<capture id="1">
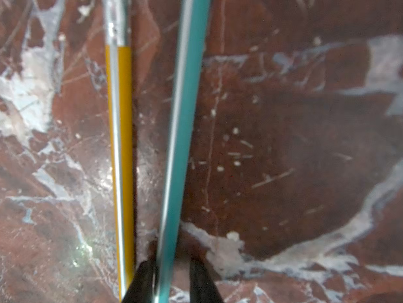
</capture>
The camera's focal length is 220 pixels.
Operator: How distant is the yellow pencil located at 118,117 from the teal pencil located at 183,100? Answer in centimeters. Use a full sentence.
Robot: The actual distance between the teal pencil located at 183,100 and the yellow pencil located at 118,117 is close to 2.1 cm.
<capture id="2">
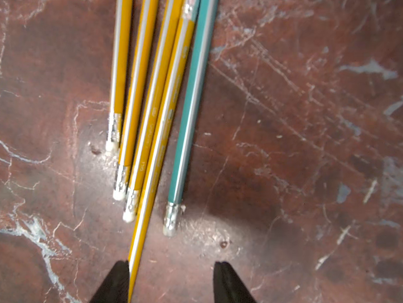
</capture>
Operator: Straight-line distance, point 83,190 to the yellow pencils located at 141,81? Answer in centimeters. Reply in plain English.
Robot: Straight-line distance, point 83,190 to the yellow pencils located at 141,81: 7.0 cm.
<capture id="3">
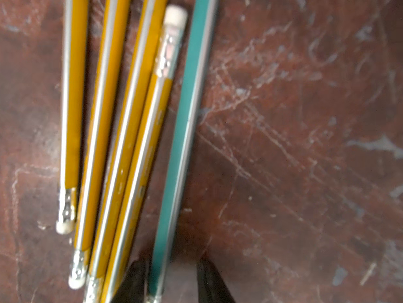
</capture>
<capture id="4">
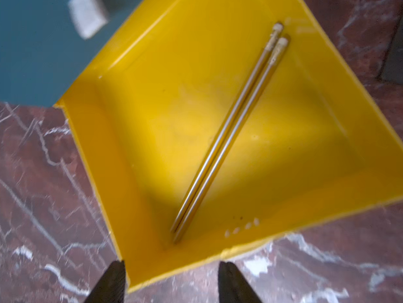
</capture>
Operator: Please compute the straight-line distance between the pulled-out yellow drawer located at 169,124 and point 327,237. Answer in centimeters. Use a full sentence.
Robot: The actual distance between the pulled-out yellow drawer located at 169,124 and point 327,237 is close to 15.4 cm.
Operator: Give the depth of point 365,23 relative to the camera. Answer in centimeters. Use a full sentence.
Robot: The camera is separated from point 365,23 by 16.7 cm.
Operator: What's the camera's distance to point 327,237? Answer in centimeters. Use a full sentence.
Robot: Relative to the camera, point 327,237 sits at a depth of 17.9 cm.
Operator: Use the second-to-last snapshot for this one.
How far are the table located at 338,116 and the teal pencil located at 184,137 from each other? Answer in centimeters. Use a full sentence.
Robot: The vector from the table located at 338,116 to the teal pencil located at 184,137 has a length of 5.5 cm.
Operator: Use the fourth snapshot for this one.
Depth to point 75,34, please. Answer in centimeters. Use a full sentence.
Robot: Point 75,34 sits 12.6 cm from the camera.
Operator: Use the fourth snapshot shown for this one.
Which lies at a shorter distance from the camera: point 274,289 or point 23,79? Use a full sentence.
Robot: Looking at point 274,289 and point 23,79, what sits nearer the lens is point 23,79.
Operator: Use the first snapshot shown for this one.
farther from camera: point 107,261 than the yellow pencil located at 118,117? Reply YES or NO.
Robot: YES
